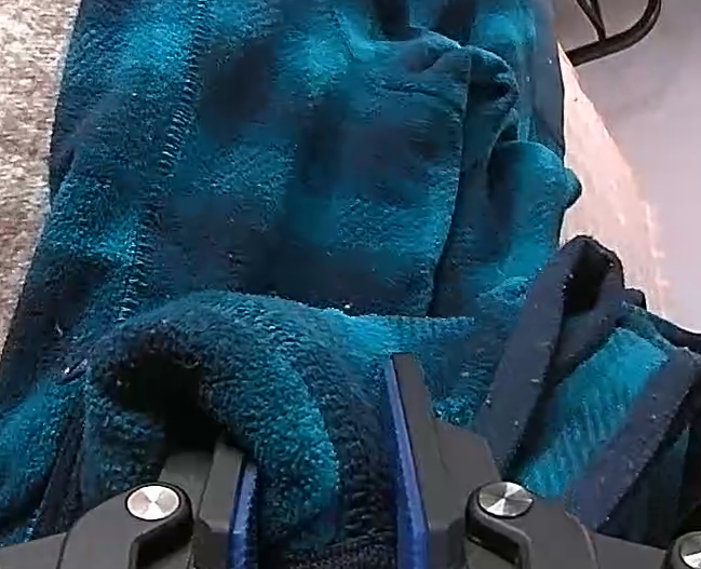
Question: Tell me if the spot at pixel (220, 437) is nearer to the camera than 3 inches. Yes or no?
Answer: no

Question: Figure out whether the spot at pixel (390, 42) or the spot at pixel (344, 186) is nearer the camera. Tell me briefly.
Answer: the spot at pixel (344, 186)

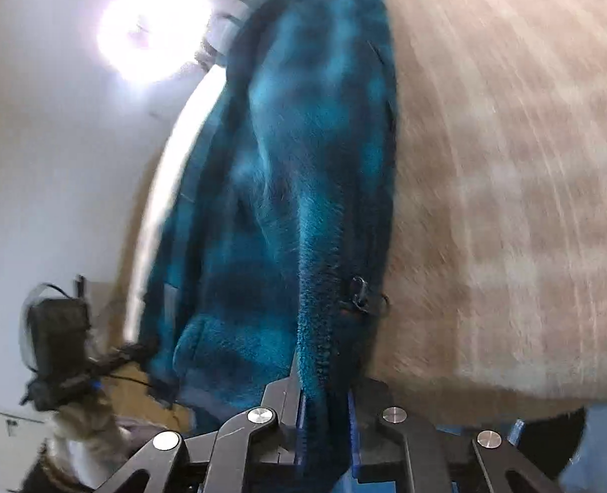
Question: Tell me if the spot at pixel (263, 449) is nearer to the camera than 1 inch. Yes or no?
Answer: no

Question: Figure out whether the spot at pixel (397, 135) or the spot at pixel (254, 438) is nearer the camera. Tell me briefly.
Answer: the spot at pixel (254, 438)

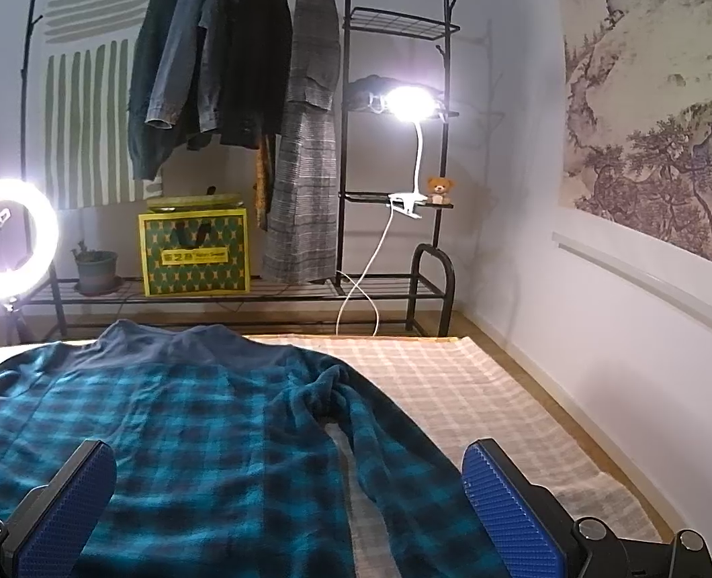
Question: Tell me if the spot at pixel (41, 120) is nearer to the camera than 80 inches. Yes or no?
Answer: yes

Question: Figure out whether the spot at pixel (544, 172) or the spot at pixel (459, 117) is nearer the camera. Tell me briefly.
Answer: the spot at pixel (544, 172)

